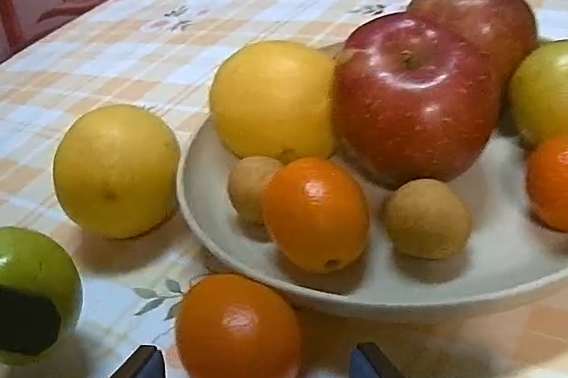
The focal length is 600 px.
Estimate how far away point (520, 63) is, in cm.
22.5
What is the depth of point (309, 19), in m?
0.42
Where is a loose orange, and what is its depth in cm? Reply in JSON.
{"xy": [238, 338], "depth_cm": 15.9}
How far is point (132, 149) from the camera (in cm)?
23.0
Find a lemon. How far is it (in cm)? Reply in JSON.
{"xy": [117, 169], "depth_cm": 22.7}
